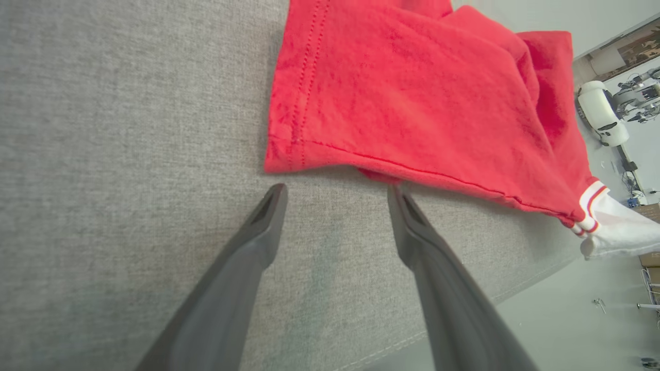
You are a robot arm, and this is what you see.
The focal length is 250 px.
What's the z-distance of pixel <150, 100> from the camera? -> 9.8 centimetres
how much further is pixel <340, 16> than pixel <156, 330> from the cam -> 3.0 centimetres
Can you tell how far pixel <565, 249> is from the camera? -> 31.6 centimetres
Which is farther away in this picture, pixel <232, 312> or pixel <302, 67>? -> pixel <302, 67>
